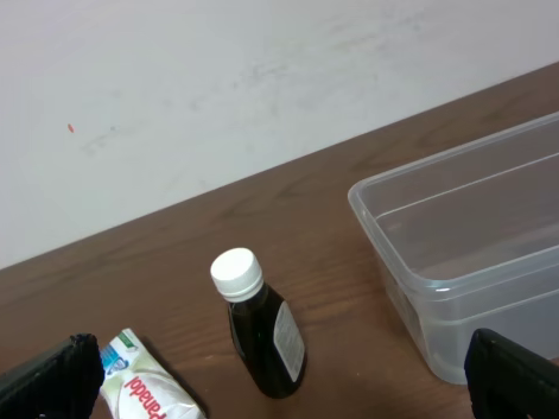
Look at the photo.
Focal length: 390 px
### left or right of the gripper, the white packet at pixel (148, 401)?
left

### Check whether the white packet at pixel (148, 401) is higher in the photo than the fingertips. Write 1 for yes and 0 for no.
0

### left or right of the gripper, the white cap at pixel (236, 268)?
left

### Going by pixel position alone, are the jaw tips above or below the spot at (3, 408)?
above

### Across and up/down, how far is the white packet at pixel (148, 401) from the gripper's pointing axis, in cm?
left 8.9 centimeters and down 16.8 centimeters

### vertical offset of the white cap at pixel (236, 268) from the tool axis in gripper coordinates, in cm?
down 6.2 centimeters

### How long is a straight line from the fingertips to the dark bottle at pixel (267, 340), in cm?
16.4 centimeters

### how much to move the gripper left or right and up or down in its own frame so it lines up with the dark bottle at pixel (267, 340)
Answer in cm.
left 0.4 centimeters and down 11.2 centimeters

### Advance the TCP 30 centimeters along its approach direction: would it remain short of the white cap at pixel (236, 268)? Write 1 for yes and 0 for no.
0

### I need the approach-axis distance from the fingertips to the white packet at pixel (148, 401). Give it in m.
0.116 meters

